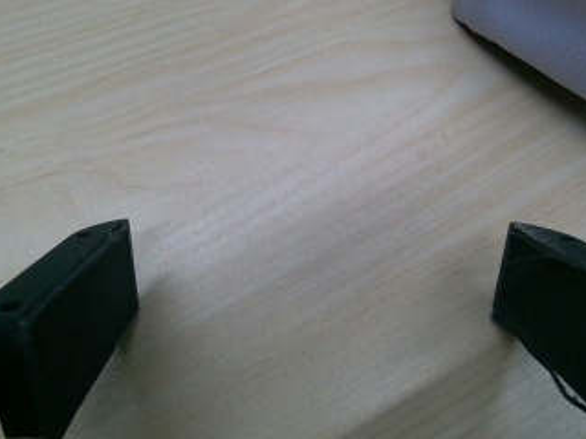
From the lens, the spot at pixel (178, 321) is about 3.9 in away.
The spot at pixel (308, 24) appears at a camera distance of 5.8 in.
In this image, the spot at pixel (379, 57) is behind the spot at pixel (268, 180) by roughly 0.9 in.
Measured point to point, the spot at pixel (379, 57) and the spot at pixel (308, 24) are 1.2 in apart.
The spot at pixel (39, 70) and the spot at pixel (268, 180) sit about 3.7 in from each other.
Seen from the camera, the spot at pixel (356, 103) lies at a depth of 5.2 in.
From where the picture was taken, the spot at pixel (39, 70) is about 5.4 in away.
